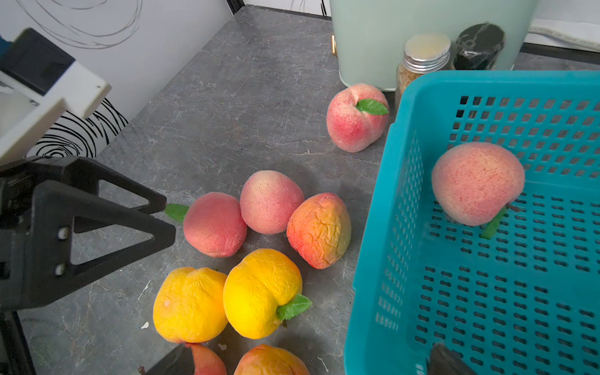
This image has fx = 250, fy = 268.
<question>does the point at 60,254 sit further than 300 mm away from the lens
Answer yes or no.</question>
<answer>no</answer>
<question>The point at 184,243: how much farther than the point at 486,21?</question>
<answer>114 mm</answer>
<question>Ranking the point at 290,289 and the point at 246,197 by distance from the camera, which comes out farther?</question>
<answer>the point at 246,197</answer>
<question>Taking 100 mm as the threshold, is the point at 499,335 beyond it from the camera? Answer yes or no.</question>
<answer>yes</answer>
